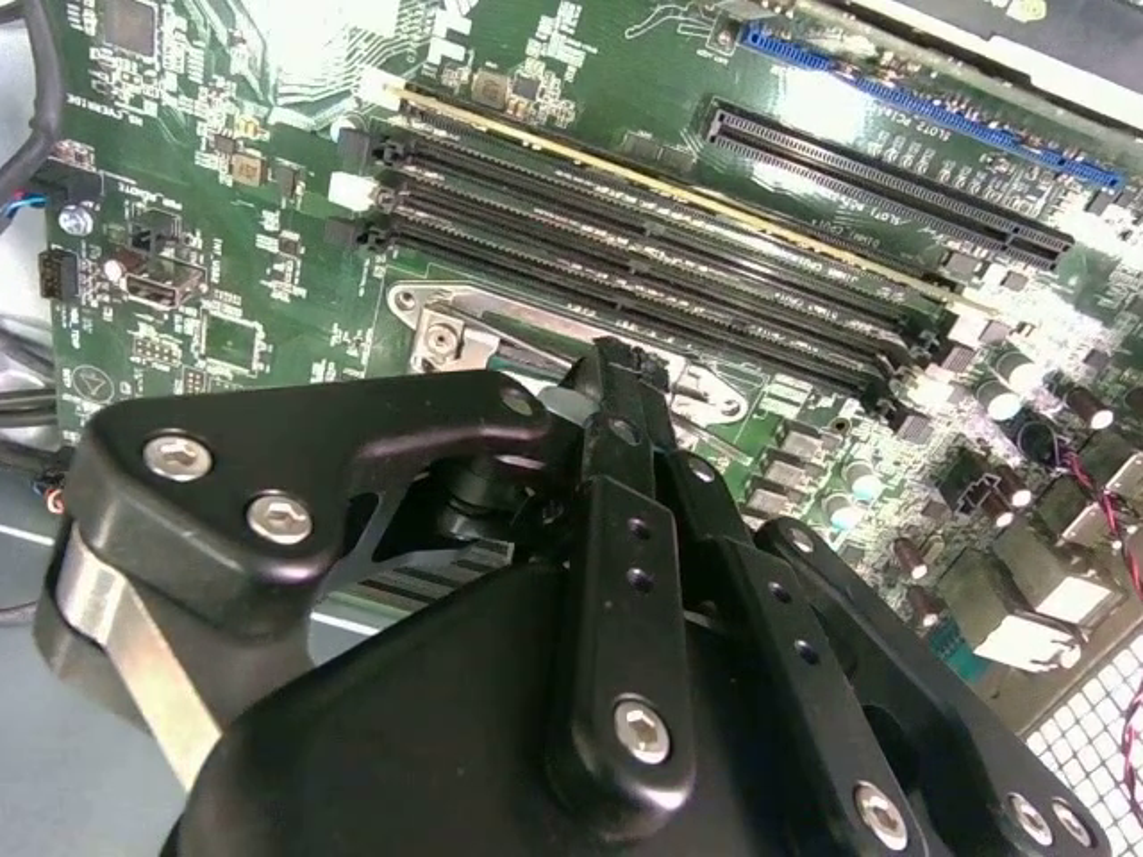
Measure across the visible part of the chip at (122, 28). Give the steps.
Actual span ≈ 1.3 cm
Edge pixels: (102, 28), (156, 28)
Apparent span = 156 - 102 = 54 px
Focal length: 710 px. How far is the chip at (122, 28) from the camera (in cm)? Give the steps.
Depth = focal length * actual span / apparent span = 710 * 1.3 / 54 = 17.1 cm
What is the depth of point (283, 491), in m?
0.072
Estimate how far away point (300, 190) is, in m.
0.176
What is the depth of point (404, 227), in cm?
17.4
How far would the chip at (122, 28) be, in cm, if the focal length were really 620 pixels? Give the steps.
Depth = focal length * actual span / apparent span = 620 * 1.3 / 54 = 14.9 cm
